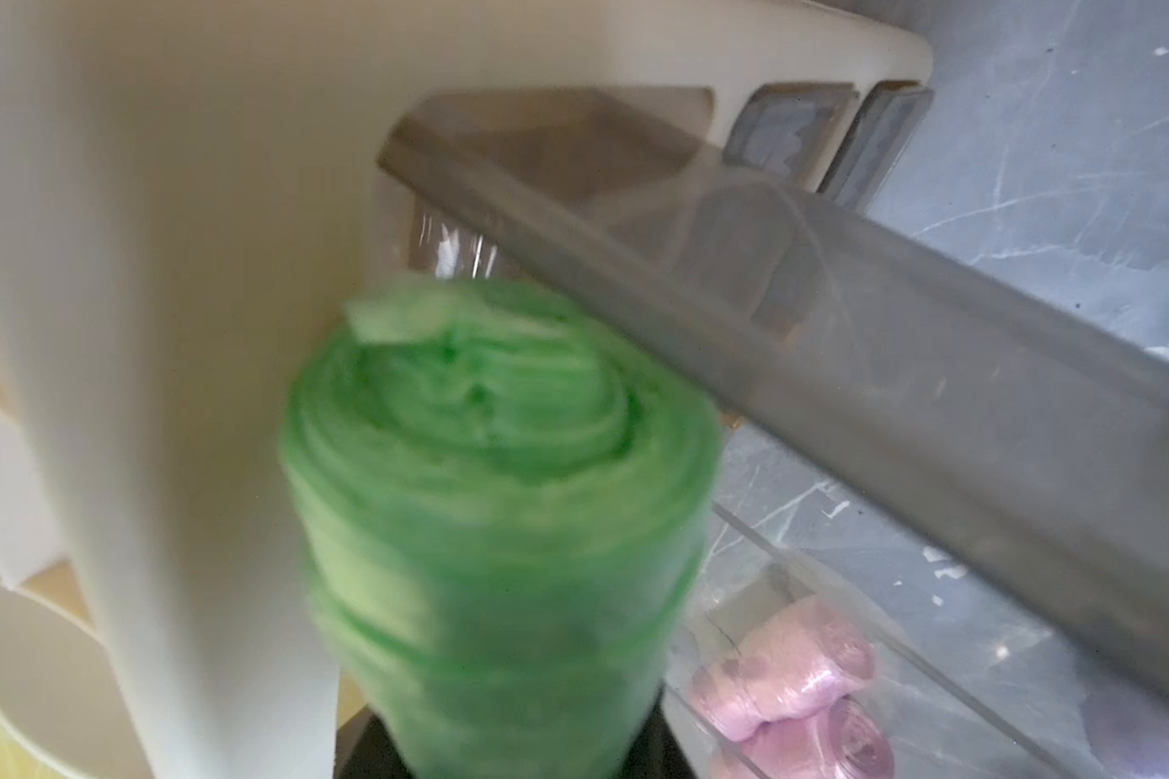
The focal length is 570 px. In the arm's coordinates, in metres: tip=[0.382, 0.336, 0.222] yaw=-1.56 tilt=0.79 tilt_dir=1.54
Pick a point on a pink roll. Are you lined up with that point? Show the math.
Pink roll: at (803, 661)
Where the gripper would land if lowered vertically: (881, 318)
Gap right in the picture ≈ 0.013 m, after correcting for the viewing angle (in raw pixels, the point is left of the landing spot)
Gap up in the picture ≈ -0.146 m
Picture right, in the arm's axes = (cos(yaw), sin(yaw)) = (cos(-1.56), sin(-1.56)) = (0.011, -1.000)
Picture up, in the arm's axes = (-sin(yaw), cos(yaw)) = (1.000, 0.011)
Move = gap right * picture right + gap up * picture up = 0.013 * (0.011, -1.000) + (-0.146) * (1.000, 0.011) = (-0.146, -0.015) m
Goal = tip + move = (0.382, 0.336) + (-0.146, -0.015) = (0.236, 0.321) m
Distance to move = sqrt((-0.146)^2 + (-0.015)^2) = 0.147 m
Lined up (within 0.02 m)? 0.147 >= 0.02, so no
